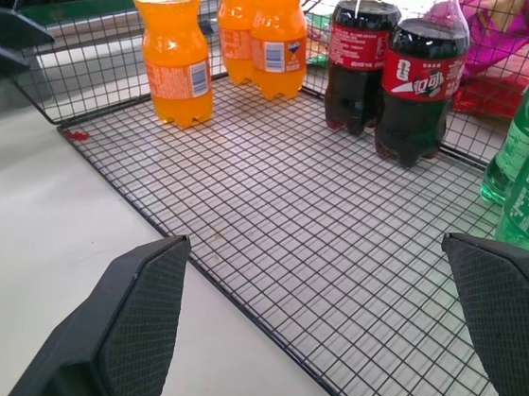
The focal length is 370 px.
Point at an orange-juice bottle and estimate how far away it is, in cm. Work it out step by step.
Pixel: (176, 51)
Opposite edges: (146, 65), (207, 55)
Size in the image = sqrt((207 - 146)^2 + (65 - 55)^2) = 62 px
Actual size ≈ 6.0 cm
Distance from the camera = focal length * actual size / size in the image = 370 * 6.0 / 62 = 35.8 cm
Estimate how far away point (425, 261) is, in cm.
26.6
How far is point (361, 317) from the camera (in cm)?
23.1
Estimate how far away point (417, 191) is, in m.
0.33
